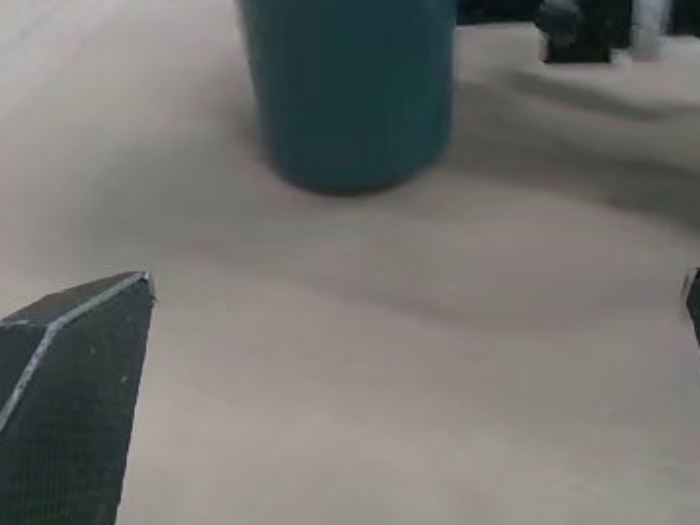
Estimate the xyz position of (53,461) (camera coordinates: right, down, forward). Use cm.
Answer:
(-2.7, 1.8, 7.0)

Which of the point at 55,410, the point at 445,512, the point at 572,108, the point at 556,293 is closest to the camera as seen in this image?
the point at 55,410

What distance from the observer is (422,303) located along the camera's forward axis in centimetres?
23.6

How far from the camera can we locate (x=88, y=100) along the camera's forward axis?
32.8 centimetres

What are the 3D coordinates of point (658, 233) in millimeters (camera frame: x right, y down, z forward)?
(103, -10, 255)

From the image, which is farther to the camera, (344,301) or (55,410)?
(344,301)

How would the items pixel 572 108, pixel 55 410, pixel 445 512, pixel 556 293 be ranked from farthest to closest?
pixel 572 108 > pixel 556 293 > pixel 445 512 > pixel 55 410

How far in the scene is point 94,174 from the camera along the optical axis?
29.0 cm

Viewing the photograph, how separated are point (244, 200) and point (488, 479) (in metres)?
0.134

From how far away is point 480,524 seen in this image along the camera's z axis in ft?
0.601

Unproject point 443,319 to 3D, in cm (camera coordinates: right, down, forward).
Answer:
(2.8, 1.7, 23.1)

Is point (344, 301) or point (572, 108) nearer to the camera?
point (344, 301)

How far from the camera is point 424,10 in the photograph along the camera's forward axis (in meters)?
0.242

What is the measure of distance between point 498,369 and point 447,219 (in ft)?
0.213

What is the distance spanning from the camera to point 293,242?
0.258 meters

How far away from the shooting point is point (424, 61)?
10.00 inches

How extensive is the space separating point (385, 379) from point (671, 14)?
16.7cm

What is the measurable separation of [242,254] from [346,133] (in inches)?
2.12

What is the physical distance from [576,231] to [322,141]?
9.1 cm

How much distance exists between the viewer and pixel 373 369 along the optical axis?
8.61 inches

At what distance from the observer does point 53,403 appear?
2.78 inches

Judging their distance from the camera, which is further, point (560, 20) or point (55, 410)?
point (560, 20)

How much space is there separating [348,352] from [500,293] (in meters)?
0.052
